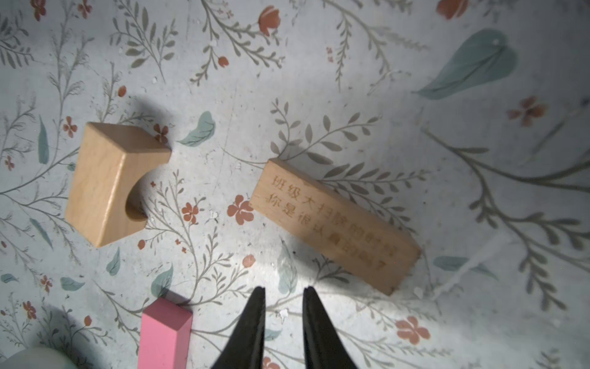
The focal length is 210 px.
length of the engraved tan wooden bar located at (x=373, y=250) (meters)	0.075
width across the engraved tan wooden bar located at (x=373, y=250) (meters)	0.026
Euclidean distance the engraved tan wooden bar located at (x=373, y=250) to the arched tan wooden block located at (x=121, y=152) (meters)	0.126
